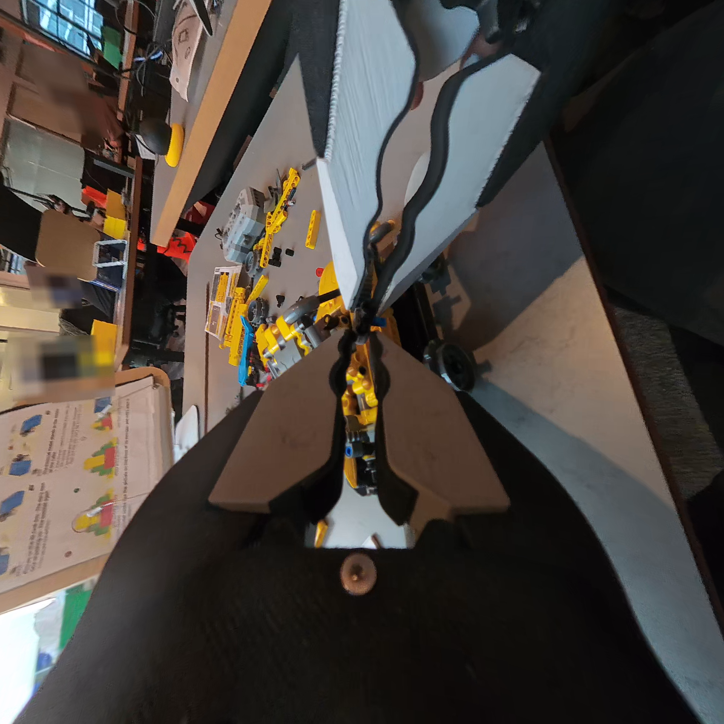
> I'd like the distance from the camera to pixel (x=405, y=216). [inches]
5.0 in
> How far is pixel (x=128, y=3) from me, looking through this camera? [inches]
101.6 in
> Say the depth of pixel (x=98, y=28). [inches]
162.2 in
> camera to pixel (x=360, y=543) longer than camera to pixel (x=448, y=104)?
yes
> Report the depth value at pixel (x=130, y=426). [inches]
20.0 in
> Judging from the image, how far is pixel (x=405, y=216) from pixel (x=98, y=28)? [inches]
274.7 in
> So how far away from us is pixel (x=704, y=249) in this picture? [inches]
7.9 in
